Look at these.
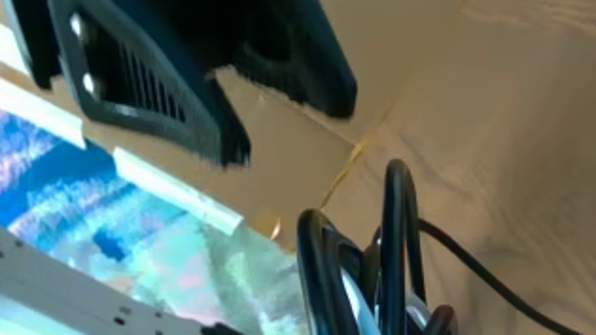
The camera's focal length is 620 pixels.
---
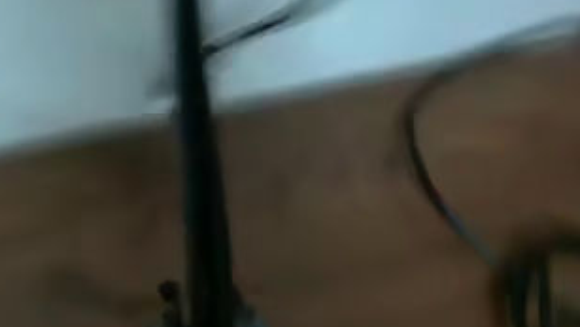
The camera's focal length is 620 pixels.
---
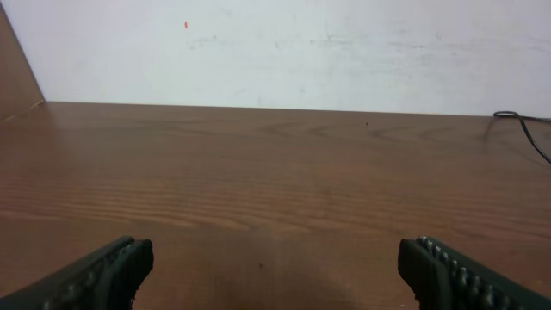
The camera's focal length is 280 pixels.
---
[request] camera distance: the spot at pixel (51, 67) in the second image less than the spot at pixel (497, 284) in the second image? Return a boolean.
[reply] true
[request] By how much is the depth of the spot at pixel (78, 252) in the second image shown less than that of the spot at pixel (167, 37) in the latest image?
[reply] 27.0 centimetres
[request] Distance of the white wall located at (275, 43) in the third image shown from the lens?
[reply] 54.6 centimetres
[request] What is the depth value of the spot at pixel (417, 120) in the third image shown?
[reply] 57.8 centimetres
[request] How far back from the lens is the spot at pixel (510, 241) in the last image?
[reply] 31.1 centimetres
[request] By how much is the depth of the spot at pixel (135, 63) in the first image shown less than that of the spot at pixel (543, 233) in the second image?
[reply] 19.1 centimetres
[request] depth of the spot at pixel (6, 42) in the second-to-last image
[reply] 21.3 centimetres
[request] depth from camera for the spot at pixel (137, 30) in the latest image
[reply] 54.5 centimetres
